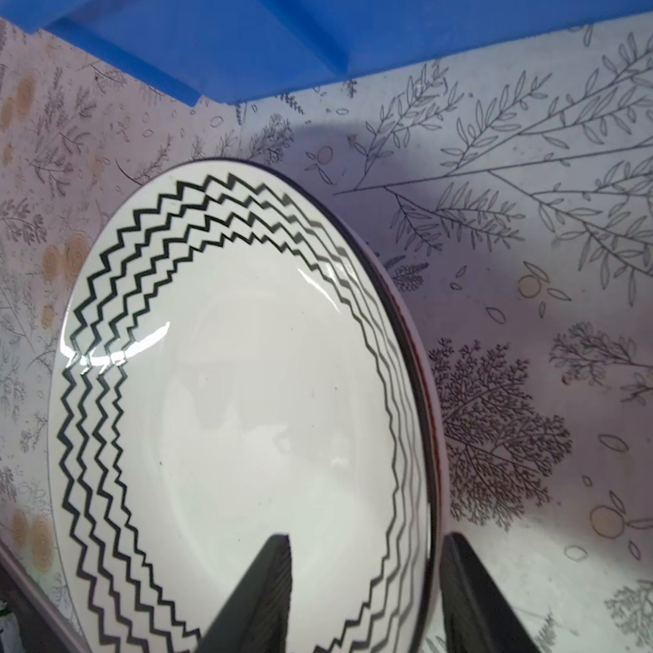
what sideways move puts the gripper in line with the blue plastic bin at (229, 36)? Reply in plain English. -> Taken left-right from the claw, the blue plastic bin at (229, 36) is located 5.0 centimeters left.
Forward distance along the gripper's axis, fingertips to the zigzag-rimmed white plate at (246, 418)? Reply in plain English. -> Ignoring sideways offset, the zigzag-rimmed white plate at (246, 418) is ahead of the fingertips along the gripper's pointing direction by 8.7 centimeters.
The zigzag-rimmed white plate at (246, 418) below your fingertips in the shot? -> No.
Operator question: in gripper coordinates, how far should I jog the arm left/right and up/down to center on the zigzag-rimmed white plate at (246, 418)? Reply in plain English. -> Aligning the claw with the zigzag-rimmed white plate at (246, 418) in the gripper's frame takes 5.3 centimeters left and 3.1 centimeters down.
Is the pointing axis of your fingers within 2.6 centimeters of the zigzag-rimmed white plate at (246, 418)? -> no
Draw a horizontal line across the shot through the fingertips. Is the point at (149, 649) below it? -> Yes.
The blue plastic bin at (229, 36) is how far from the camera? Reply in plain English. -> The blue plastic bin at (229, 36) is at a depth of 15.6 centimeters.
